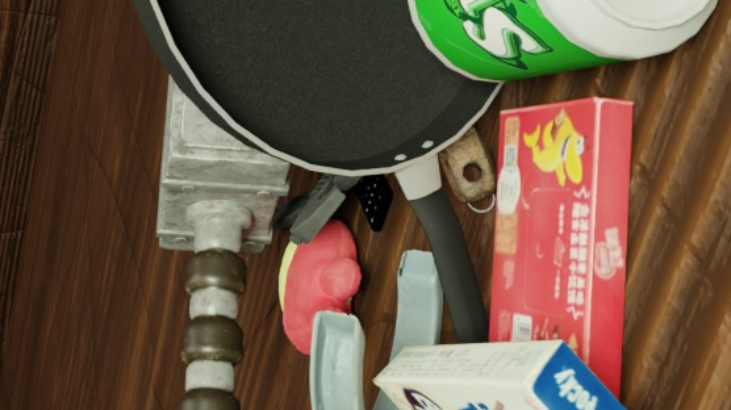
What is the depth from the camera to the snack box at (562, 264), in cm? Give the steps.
Edge pixels: (627, 101), (614, 394)
True size across the view ≈ 13.3 cm
Size in pixels = √((627 − 614)² + (394 − 101)²) = 293 px
Focal length ≈ 1210 px
Depth = focal length × true size / size in pixels = 1210 × 13.3 / 293 = 54.9 cm
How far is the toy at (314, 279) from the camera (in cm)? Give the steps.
Edge pixels: (291, 240), (309, 354)
True size across the view ≈ 7.6 cm
Size in pixels = √((309 − 291)² + (354 − 240)²) = 115 px
Depth = focal length × true size / size in pixels = 1210 × 7.6 / 115 = 80.0 cm
